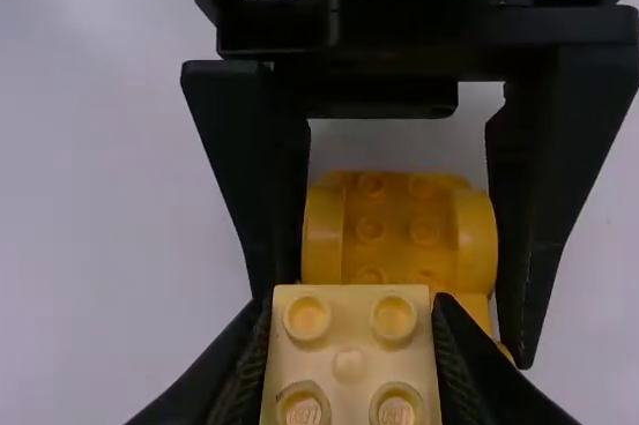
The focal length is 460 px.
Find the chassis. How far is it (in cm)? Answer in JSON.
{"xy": [401, 235], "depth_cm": 13.3}
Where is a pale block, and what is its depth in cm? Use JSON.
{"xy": [349, 364], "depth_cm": 8.5}
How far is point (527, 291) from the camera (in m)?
0.110
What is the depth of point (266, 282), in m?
0.116
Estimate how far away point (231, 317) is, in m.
0.146
